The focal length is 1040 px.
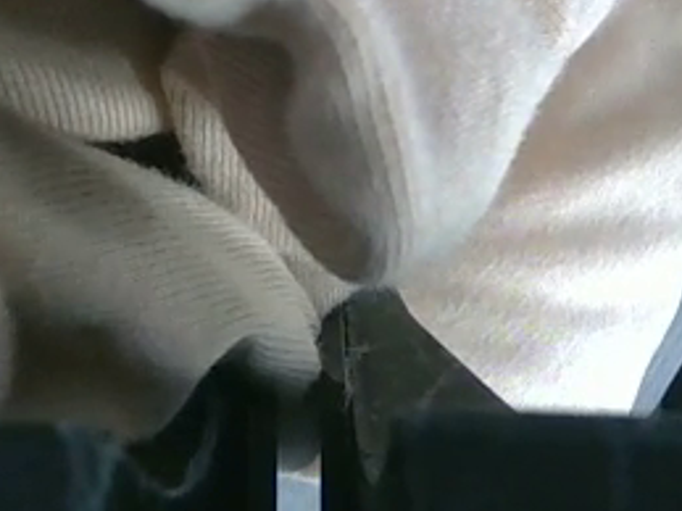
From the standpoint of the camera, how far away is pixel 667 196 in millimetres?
173

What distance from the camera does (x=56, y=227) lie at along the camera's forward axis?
96 millimetres

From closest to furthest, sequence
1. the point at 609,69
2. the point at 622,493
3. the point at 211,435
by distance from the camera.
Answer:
the point at 622,493 → the point at 211,435 → the point at 609,69

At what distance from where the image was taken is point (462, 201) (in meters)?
0.114

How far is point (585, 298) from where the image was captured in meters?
0.171

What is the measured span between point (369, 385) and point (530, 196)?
0.269ft

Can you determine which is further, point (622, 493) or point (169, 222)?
point (169, 222)

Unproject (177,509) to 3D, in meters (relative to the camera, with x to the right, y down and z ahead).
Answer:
(-0.007, 0.011, 0.046)

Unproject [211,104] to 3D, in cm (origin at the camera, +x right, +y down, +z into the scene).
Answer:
(-1.3, -1.5, 10.3)

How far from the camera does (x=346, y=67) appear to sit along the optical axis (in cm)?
9.5

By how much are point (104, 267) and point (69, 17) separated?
24 millimetres

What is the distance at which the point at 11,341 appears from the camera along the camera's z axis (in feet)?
0.321

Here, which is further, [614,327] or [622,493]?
[614,327]

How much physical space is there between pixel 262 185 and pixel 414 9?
0.080 feet

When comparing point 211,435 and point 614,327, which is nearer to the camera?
point 211,435

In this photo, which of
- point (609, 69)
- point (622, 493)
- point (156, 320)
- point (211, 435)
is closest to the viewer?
point (622, 493)

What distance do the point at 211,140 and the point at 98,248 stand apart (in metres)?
0.016

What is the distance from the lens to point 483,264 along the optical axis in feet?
0.528

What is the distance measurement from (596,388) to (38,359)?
0.362 feet

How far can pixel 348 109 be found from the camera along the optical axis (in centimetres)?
9.8

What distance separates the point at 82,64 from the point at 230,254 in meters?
0.024

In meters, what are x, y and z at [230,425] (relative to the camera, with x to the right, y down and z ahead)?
(-0.008, 0.012, 0.078)

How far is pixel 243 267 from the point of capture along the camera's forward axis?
104 millimetres
